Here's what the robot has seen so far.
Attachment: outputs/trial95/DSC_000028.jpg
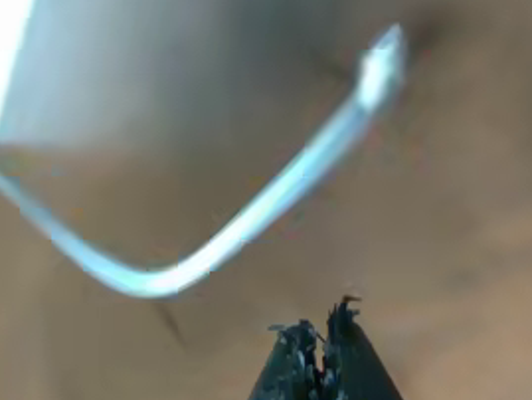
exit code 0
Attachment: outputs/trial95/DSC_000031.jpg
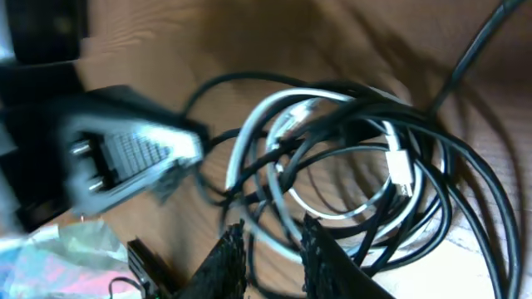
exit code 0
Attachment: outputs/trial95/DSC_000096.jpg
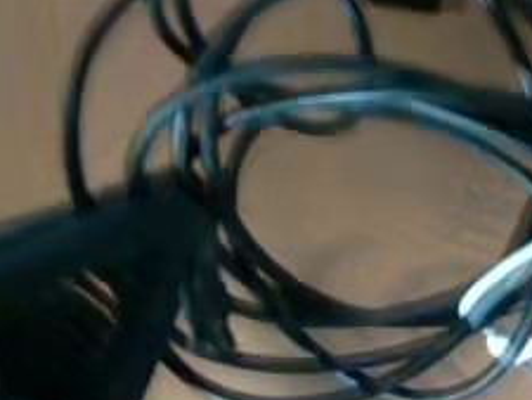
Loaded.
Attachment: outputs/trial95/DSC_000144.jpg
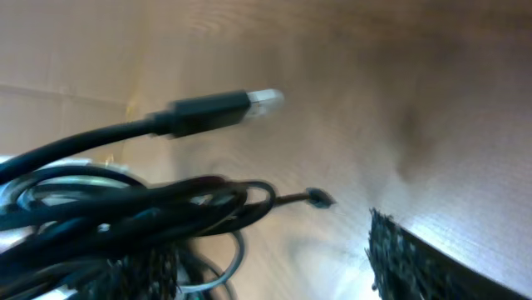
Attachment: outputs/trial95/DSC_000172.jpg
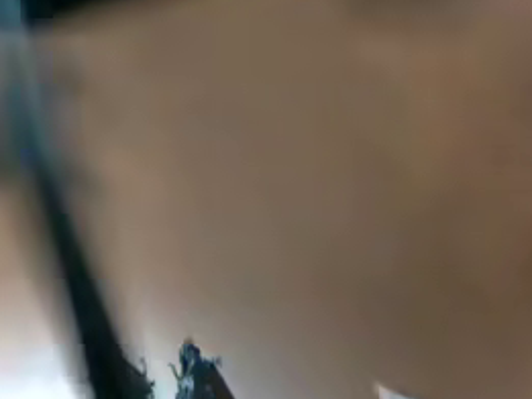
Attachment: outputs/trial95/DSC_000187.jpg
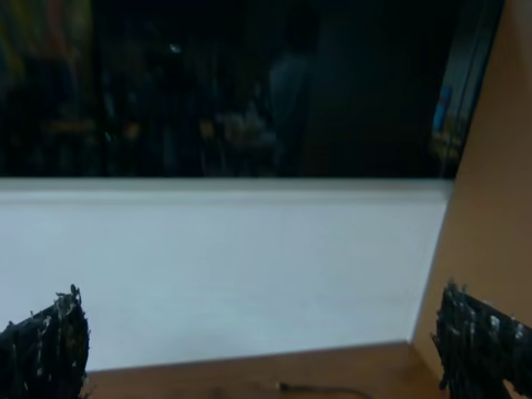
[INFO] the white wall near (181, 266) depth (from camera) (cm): 64.3
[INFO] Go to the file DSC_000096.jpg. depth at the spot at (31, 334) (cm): 18.7
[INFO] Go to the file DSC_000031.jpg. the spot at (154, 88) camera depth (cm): 41.9
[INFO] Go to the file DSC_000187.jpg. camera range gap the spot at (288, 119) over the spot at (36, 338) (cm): 56.7
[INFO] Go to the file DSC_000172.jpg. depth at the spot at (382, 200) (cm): 41.4
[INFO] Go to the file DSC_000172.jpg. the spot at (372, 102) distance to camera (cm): 44.6
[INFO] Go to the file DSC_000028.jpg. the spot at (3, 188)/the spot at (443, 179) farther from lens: spot at (3, 188)
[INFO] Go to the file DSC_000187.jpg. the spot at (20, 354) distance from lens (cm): 6.9
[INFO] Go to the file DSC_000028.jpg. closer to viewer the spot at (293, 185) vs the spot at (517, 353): spot at (517, 353)
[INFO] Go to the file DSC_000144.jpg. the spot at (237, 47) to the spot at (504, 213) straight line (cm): 36.5
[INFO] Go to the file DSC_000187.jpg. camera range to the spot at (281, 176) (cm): 67.8
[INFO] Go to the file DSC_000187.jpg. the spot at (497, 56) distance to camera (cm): 60.0
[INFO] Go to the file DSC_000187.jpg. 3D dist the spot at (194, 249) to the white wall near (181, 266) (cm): 4.0
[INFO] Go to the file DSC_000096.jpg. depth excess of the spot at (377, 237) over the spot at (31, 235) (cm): 23.1
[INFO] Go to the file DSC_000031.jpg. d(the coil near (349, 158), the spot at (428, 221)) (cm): 6.0
